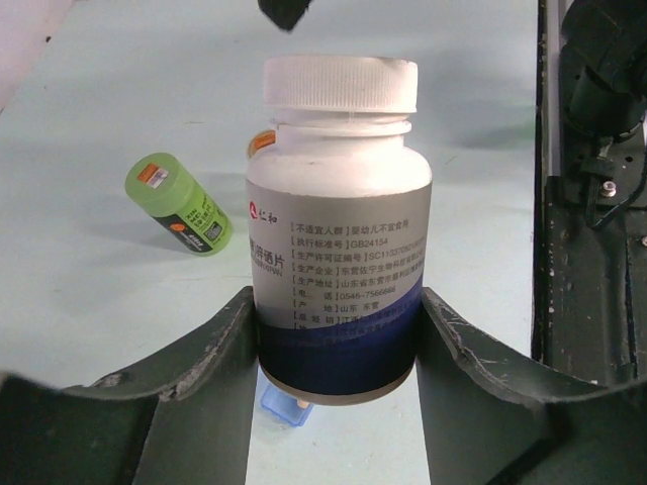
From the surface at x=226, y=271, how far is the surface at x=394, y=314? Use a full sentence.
A straight line from the surface at x=226, y=271 to the surface at x=394, y=314 would be 13.3 inches long.
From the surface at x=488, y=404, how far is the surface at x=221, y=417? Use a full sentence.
A straight line from the surface at x=488, y=404 to the surface at x=221, y=417 would be 2.2 inches long.
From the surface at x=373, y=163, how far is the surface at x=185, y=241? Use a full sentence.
A straight line from the surface at x=373, y=163 to the surface at x=185, y=241 would be 13.8 inches long.
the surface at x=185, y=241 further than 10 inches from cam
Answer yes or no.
Yes.
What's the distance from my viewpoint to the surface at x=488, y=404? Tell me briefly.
The depth of the surface at x=488, y=404 is 2.8 inches.
